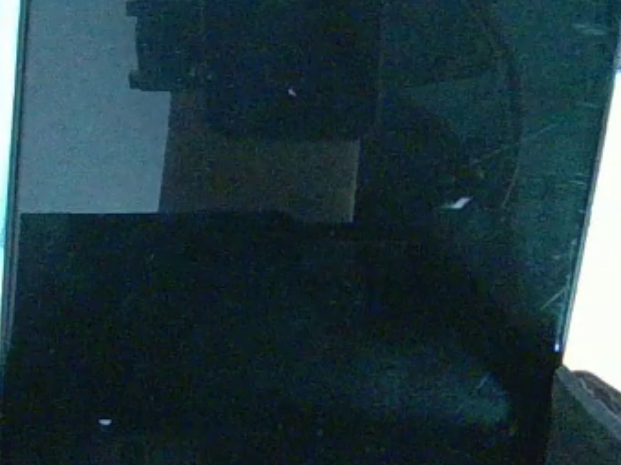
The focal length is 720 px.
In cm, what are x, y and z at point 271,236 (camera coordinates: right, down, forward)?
(-0.5, 0.0, 8.6)

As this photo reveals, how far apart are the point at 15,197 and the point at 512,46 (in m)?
0.062

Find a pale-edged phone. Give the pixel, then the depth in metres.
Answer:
[300,174], 0.085 metres

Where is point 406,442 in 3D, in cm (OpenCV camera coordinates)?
(1.2, 2.6, 9.4)

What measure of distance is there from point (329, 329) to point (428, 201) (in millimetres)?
20

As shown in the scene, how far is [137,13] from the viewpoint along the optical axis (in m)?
0.077

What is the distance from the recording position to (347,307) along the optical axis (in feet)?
0.292

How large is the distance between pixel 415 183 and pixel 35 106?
46 millimetres

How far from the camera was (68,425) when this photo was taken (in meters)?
0.087

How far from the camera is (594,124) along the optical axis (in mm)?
89

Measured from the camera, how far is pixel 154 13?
0.078 meters

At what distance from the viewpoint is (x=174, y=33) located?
79 mm

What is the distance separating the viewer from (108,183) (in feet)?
0.270

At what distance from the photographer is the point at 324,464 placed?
92mm
